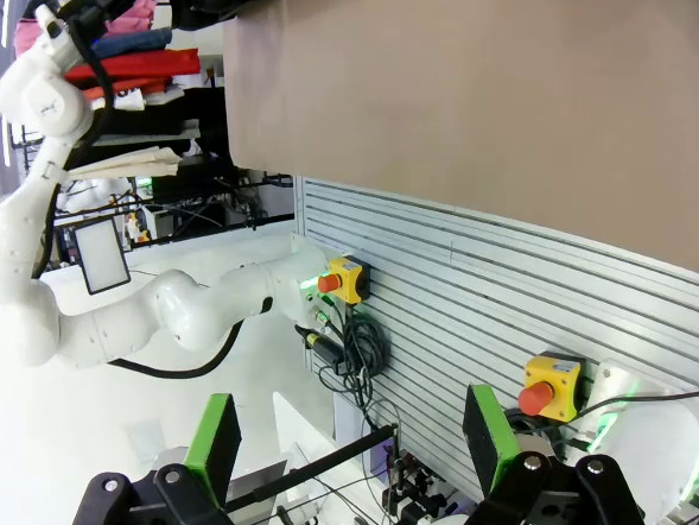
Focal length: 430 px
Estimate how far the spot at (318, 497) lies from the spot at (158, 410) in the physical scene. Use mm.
543 mm
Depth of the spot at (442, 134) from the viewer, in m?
0.492 m
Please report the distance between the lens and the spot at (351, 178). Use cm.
65.6 cm
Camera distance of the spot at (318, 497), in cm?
107.5 cm
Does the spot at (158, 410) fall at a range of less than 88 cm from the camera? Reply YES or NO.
NO
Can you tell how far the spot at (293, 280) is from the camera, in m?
0.952 m
